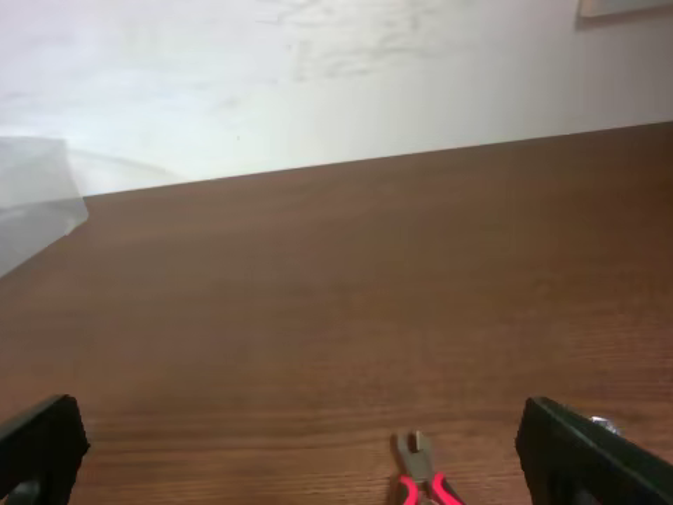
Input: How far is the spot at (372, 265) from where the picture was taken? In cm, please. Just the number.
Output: 41.7
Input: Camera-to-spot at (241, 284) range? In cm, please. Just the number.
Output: 41.0
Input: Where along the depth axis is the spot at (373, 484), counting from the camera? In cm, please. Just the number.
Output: 25.1
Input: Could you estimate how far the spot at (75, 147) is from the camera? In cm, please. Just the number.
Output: 57.6
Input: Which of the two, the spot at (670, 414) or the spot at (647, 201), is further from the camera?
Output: spot at (647, 201)
